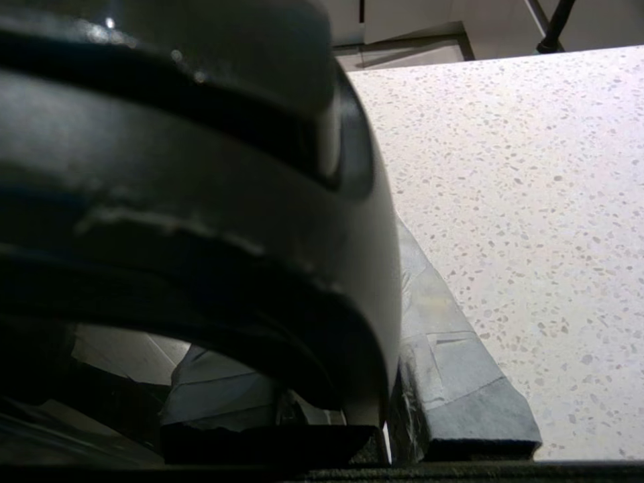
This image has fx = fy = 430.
I want to know how far the spot at (616, 199) is from the camera. I need it in inches. 10.3 inches or so.
Find the depth of the spot at (643, 244). I need it in inches. The spot at (643, 244) sits about 9.7 inches away.
Tell me the distance between the camera and the spot at (635, 128). I need it in inches. Approximately 11.4 inches.
More than 6 inches between the camera and the spot at (581, 80)? Yes.
